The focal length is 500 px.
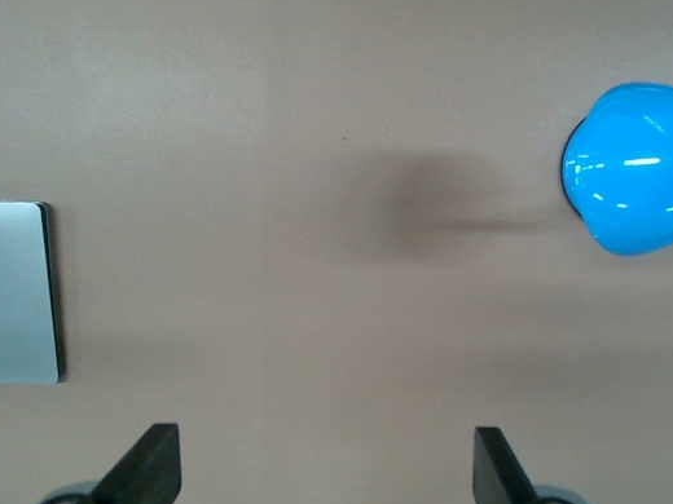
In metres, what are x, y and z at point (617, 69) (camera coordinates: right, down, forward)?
(0.302, -0.197, 0.519)

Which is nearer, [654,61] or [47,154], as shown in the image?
[654,61]

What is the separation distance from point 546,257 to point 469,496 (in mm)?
310

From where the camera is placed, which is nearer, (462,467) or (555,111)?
(555,111)

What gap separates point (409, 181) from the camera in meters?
0.55

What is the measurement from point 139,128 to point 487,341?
0.46 m

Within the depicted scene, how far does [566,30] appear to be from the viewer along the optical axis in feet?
1.69

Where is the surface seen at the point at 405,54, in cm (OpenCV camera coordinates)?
(7.4, -20.9, 52.8)

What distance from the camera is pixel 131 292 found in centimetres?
58.4

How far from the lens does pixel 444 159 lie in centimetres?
54.3

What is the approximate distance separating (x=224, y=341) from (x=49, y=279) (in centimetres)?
20.7

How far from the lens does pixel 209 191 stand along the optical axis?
0.56 m

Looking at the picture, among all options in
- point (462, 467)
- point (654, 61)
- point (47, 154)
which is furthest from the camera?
point (462, 467)

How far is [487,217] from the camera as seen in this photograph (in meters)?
0.55

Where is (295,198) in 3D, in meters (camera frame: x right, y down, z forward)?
(-0.044, -0.059, 0.558)

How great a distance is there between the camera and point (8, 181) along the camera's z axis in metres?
0.57

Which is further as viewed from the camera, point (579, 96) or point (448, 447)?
point (448, 447)

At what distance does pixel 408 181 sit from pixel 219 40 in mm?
250

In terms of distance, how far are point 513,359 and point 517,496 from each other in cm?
49.9

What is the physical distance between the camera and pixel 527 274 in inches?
22.00

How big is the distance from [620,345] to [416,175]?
314 mm

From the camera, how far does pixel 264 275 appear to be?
57.3 cm

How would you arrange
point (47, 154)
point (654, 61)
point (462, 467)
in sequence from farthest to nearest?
point (462, 467), point (47, 154), point (654, 61)
